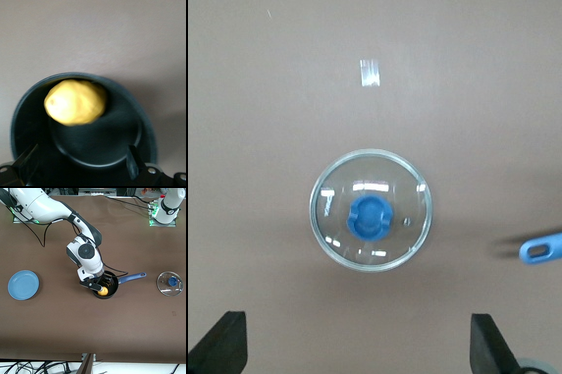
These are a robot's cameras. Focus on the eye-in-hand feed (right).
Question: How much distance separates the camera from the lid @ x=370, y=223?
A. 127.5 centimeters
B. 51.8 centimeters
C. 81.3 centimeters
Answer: B

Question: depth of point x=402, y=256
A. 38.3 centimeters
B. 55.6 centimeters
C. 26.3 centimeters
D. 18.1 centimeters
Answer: B

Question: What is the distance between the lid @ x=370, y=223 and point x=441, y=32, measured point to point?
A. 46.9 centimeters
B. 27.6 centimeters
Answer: B

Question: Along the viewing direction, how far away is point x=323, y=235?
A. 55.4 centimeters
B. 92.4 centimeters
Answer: A

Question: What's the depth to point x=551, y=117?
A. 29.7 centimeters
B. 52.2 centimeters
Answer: B

